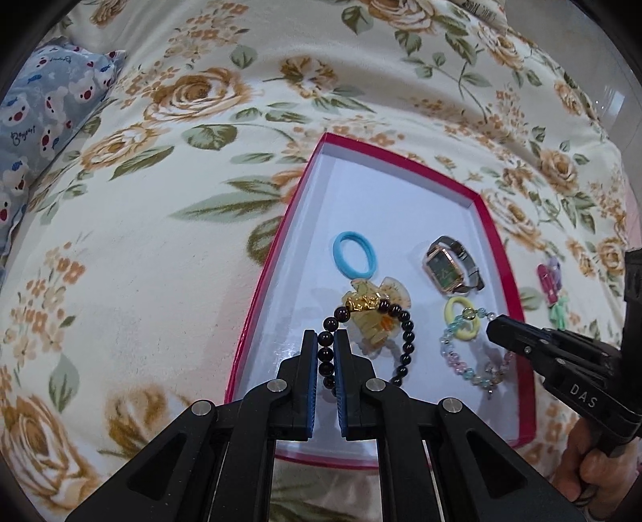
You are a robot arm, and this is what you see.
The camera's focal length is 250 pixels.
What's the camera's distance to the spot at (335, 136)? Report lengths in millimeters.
The estimated depth of the spot at (335, 136) from the camera is 247 mm.
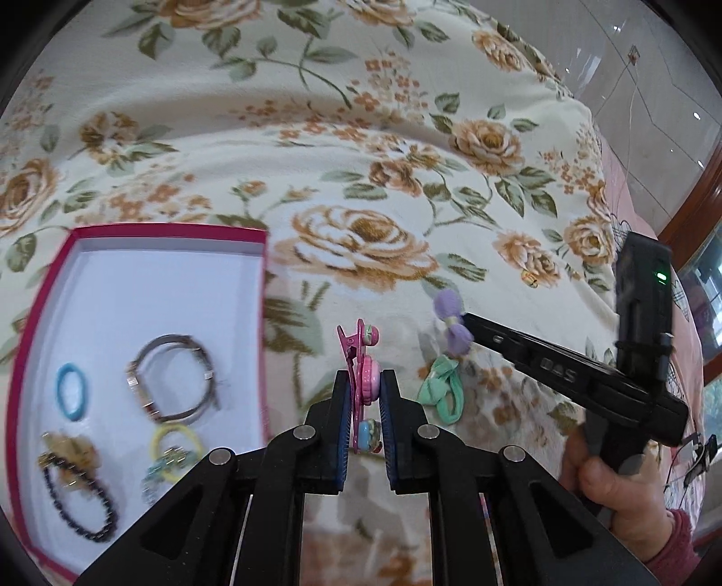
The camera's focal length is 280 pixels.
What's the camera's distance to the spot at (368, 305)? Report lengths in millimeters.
The estimated depth of the spot at (368, 305) from the camera is 233 mm.
